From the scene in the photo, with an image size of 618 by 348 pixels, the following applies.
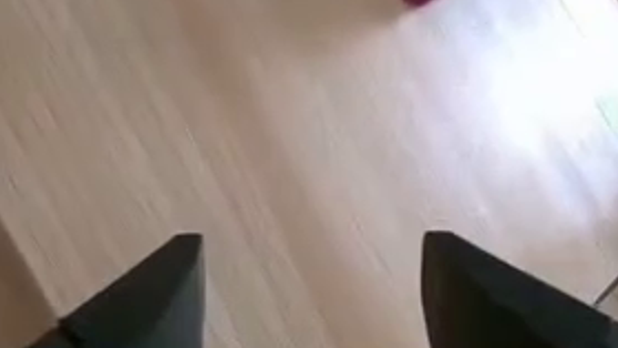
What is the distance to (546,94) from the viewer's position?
26.9 cm

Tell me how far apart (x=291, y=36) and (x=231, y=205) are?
5.7cm

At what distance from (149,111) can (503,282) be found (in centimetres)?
12.2

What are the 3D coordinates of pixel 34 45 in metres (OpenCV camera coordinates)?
(-0.069, -0.032, 0.174)

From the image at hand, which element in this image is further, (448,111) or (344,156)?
(448,111)

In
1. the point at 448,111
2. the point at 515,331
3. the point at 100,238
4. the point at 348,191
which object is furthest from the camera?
the point at 448,111

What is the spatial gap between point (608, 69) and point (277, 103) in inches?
7.32

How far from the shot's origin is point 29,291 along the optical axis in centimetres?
18.3

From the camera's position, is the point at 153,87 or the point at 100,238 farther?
the point at 153,87

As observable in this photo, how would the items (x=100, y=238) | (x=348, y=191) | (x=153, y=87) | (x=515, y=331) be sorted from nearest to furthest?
(x=515, y=331) < (x=100, y=238) < (x=153, y=87) < (x=348, y=191)

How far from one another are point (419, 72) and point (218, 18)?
0.240 feet

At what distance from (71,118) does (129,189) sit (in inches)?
0.89

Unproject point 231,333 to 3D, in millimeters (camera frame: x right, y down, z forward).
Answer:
(-20, 41, 187)

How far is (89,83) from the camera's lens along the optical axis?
18.0 centimetres

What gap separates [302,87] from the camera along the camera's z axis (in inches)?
8.51

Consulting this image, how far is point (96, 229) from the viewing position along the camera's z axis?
0.169m

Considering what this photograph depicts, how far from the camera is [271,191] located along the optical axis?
203 millimetres

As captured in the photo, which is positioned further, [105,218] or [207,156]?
[207,156]

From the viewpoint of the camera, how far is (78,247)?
0.541 ft

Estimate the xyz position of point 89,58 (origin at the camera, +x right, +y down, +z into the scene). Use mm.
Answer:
(-57, -30, 182)

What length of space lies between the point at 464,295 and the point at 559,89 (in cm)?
20.3

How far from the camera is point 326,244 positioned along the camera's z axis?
0.207 m

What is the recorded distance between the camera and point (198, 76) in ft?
0.650
